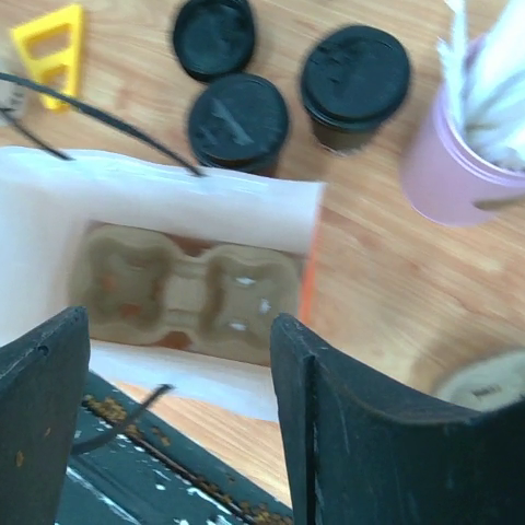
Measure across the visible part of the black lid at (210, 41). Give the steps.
Real size ~ 8.7 cm
Opposite edges: (173, 41), (254, 41)
Size in the image = 254 - 173 = 81 px
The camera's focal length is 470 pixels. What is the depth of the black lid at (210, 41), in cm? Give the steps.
Distance = focal length * real size / size in the image = 470 * 8.7 / 81 = 50.5 cm
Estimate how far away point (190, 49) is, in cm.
50.3
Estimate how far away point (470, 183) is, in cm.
34.1
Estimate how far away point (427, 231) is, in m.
0.454
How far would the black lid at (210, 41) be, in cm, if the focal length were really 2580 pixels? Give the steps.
Distance = focal length * real size / size in the image = 2580 * 8.7 / 81 = 277.1 cm
